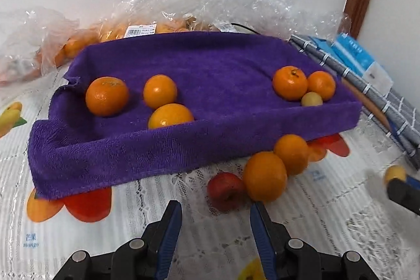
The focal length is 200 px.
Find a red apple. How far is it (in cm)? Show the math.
Position in the image: (226, 191)
Opposite edges: (208, 197), (244, 185)
Span in the image = sqrt((244 - 208)**2 + (197 - 185)**2) = 38 px
Actual span ~ 2.5 cm
Distance = focal length * actual span / span in the image = 200 * 2.5 / 38 = 13.2 cm
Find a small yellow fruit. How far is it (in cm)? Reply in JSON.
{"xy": [312, 99], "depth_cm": 20.1}
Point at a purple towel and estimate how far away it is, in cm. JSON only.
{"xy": [213, 61], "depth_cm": 26.7}
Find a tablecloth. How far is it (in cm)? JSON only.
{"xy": [57, 254], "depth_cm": 8.9}
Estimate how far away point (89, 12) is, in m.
0.270
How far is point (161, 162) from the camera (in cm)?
13.2
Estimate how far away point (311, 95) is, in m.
0.204
